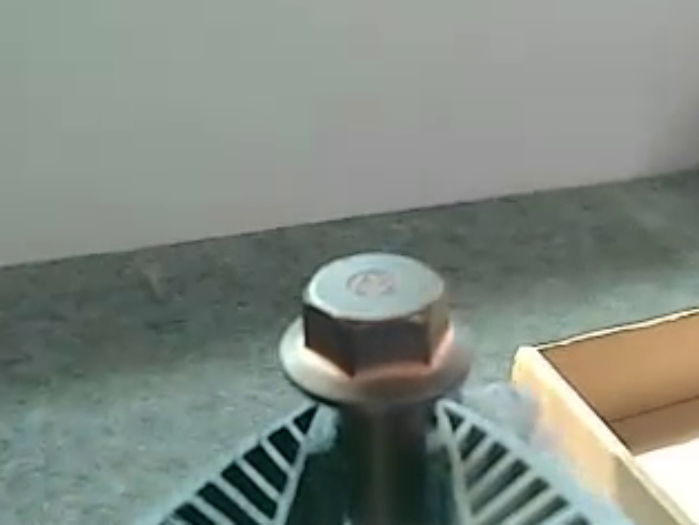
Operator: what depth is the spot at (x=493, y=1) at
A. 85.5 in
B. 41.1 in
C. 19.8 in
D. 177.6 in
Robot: C.
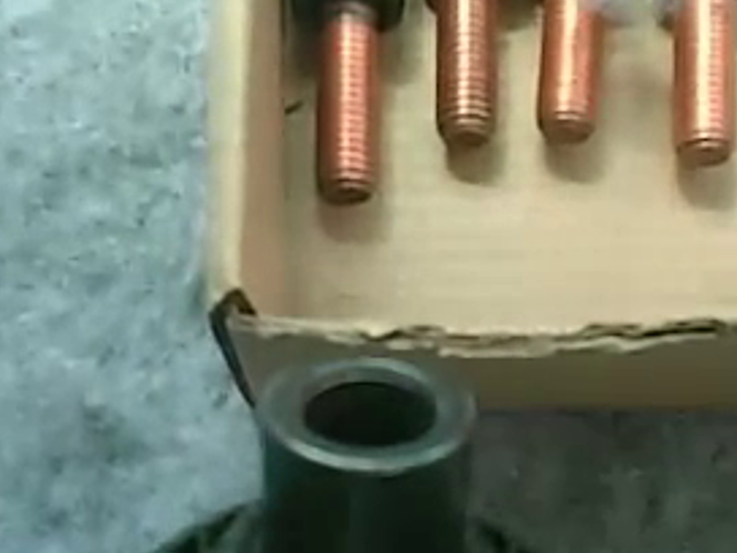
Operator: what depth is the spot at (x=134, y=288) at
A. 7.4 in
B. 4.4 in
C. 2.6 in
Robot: A.
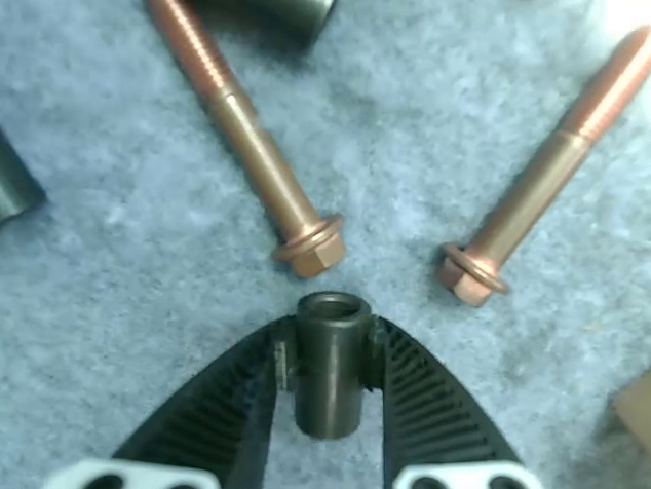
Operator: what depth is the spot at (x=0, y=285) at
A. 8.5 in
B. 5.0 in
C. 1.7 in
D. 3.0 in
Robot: B.
